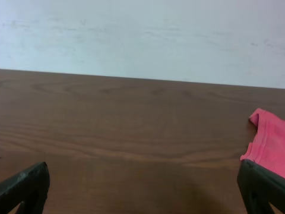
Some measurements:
Which is nearest the camera out of the spot at pixel [64, 100] and the pale wall at [143, 36]?

the spot at pixel [64, 100]

How far do you reckon the pale wall at [143, 36] is from the spot at pixel [64, 100]?

0.280 metres

i need the depth for the spot at pixel [199, 63]

0.582 metres

dist the spot at pixel [88, 182] to the spot at pixel [199, 63]?

0.461 metres

Which has more distance from the camera: the spot at pixel [84, 203] or the spot at pixel [169, 103]?

the spot at pixel [169, 103]

What's the distance from my viewpoint to the spot at pixel [88, 182]?

0.280 metres

How far is the spot at pixel [73, 75] from where the picture was taken?

0.608 metres

